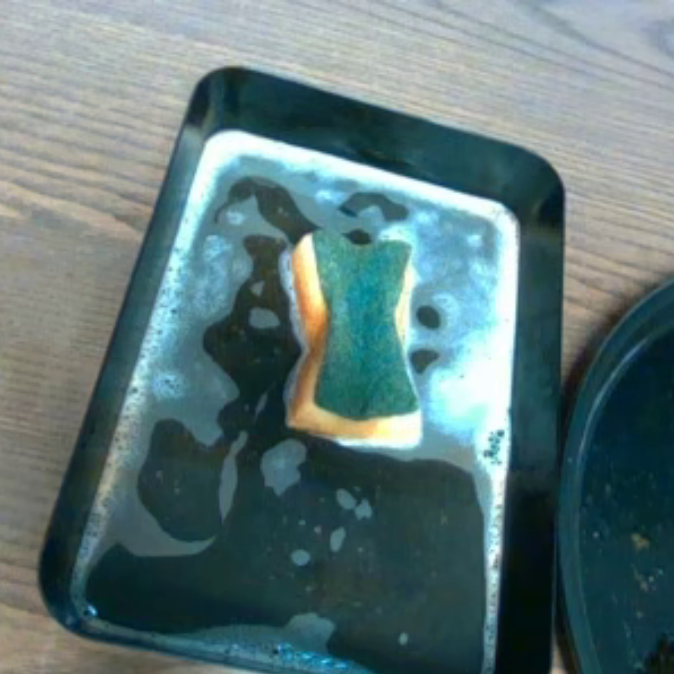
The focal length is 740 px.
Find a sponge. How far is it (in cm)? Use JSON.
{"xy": [353, 396], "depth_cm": 30.3}
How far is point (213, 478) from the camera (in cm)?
30.4
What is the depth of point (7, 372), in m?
0.31
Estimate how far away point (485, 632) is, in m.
0.30
